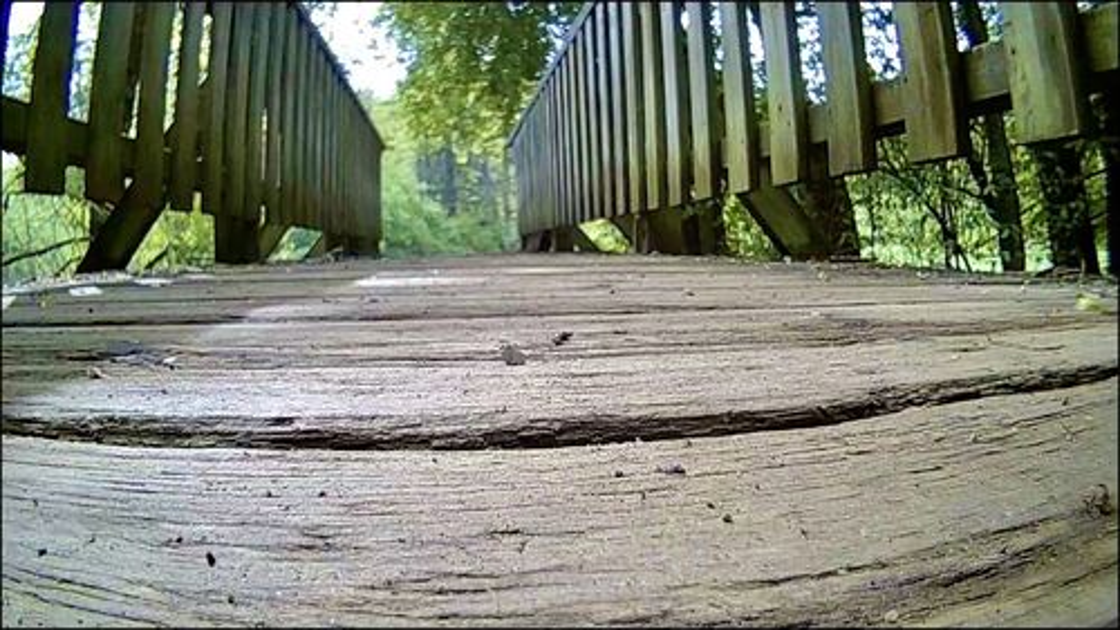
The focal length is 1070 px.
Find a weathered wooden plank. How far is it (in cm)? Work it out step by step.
Pixel: (592, 124)
Endpoints: (588, 19), (594, 216)
Size in pixels = √((594 − 588)² + (216 − 19)²) = 197 px
Physical size ≈ 92.0 cm
Depth = focal length × physical size ÷ size in pixels = 1070 × 92.0 ÷ 197 = 499.7 cm
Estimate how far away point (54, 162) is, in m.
2.533
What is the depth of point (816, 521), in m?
1.424
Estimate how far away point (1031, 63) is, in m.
1.940
